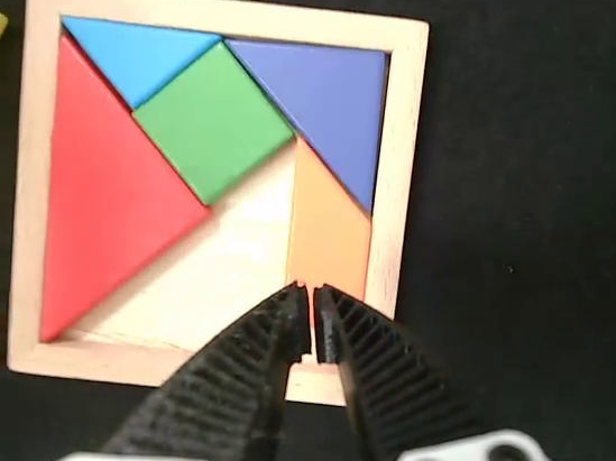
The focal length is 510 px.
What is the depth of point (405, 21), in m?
0.155
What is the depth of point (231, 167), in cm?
15.9
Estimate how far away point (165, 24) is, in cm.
15.8
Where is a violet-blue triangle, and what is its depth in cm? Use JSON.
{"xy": [327, 93], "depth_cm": 15.7}
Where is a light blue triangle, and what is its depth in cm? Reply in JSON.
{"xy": [140, 53], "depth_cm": 15.8}
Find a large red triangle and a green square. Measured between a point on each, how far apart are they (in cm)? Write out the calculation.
Large red triangle: at (107, 193), depth ≈ 16.2 cm
Green square: at (214, 120), depth ≈ 15.8 cm
Gap in the image plane ≈ 4.2 cm
Depth gap = 16.2 - 15.8 = 0.4 cm
Distance = √(gap in the image plane² + depth gap²) = √(4.2² + 0.4²) = 4.2 cm
